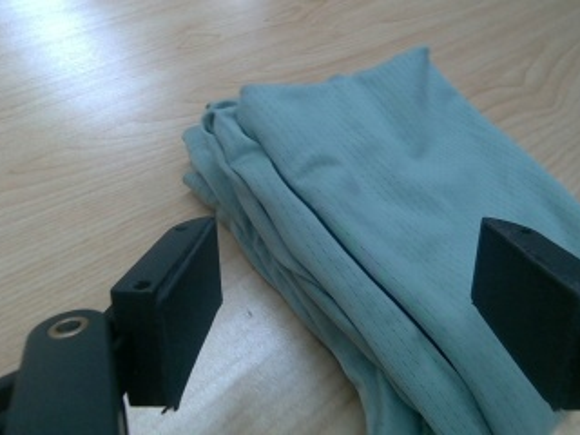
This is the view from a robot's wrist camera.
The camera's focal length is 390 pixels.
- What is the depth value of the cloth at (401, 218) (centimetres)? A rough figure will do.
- I'd say 14 cm.
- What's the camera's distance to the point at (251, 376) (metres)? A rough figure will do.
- Approximately 0.14 m.
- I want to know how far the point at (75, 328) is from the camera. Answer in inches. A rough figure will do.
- About 3 in from the camera.
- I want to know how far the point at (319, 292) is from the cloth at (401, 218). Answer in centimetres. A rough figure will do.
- Straight line: 4 cm.
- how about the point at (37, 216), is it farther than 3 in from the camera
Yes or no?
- yes
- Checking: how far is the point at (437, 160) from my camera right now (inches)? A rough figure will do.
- Around 7 in.
